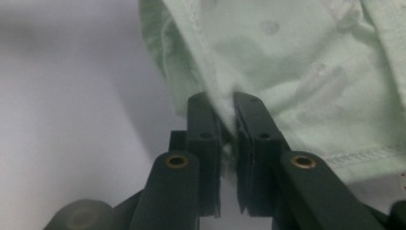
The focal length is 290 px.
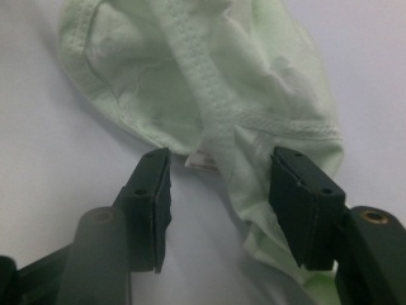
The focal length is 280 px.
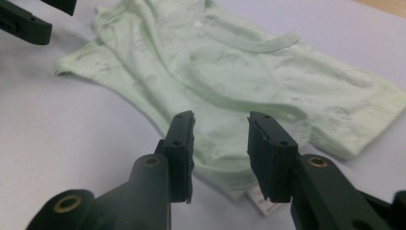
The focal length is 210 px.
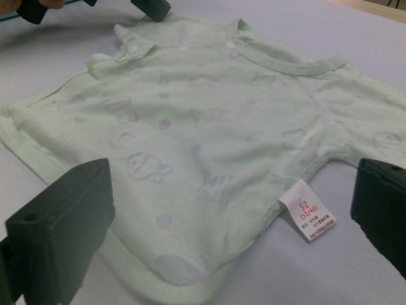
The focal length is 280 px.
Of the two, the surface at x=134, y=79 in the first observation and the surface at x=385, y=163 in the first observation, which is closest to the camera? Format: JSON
{"result": "surface at x=385, y=163 in the first observation"}
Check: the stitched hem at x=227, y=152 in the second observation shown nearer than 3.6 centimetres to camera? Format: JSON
{"result": false}
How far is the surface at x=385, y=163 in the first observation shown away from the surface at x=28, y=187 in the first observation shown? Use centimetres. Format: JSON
{"result_cm": 15.6}
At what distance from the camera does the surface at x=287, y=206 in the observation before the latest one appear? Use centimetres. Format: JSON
{"result_cm": 11.8}
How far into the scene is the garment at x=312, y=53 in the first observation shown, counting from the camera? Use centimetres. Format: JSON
{"result_cm": 10.0}
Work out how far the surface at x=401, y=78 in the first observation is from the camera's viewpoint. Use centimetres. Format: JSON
{"result_cm": 9.1}
